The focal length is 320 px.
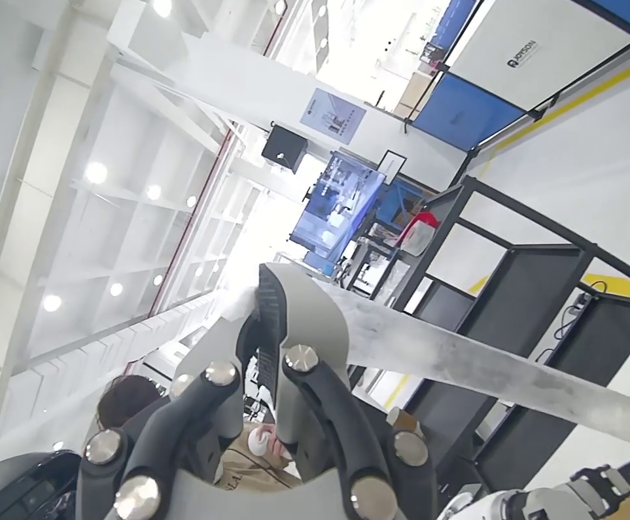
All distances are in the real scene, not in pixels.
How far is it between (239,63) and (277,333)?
3.723m

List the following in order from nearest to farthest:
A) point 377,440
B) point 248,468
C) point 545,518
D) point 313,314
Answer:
point 377,440 → point 313,314 → point 545,518 → point 248,468

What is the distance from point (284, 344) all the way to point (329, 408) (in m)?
0.023

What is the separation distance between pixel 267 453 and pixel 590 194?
2.232m

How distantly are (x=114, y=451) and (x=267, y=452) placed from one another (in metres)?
0.985

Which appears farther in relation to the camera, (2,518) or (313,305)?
(2,518)

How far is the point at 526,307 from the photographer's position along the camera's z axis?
0.920 meters

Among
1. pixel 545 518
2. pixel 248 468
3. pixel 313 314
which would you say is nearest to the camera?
pixel 313 314

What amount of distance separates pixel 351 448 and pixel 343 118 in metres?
3.737

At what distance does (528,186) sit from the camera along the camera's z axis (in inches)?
104.01

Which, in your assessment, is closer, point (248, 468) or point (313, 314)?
point (313, 314)

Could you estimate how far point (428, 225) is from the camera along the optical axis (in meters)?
0.859

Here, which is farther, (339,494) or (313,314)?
(313,314)

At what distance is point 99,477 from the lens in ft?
0.185

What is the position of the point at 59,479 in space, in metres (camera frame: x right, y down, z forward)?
(-0.258, 0.225, 0.271)

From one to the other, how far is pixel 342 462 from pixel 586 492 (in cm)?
39.2

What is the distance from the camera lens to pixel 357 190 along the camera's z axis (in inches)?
153.47

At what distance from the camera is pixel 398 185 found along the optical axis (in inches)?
155.29

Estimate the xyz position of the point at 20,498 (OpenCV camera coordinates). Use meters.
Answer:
(-0.269, 0.221, 0.235)

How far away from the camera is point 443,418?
3.269ft

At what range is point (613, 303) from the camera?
1098 mm

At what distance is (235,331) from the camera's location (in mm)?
95

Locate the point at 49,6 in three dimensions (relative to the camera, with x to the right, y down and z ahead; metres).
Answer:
(-1.908, -1.854, 1.930)
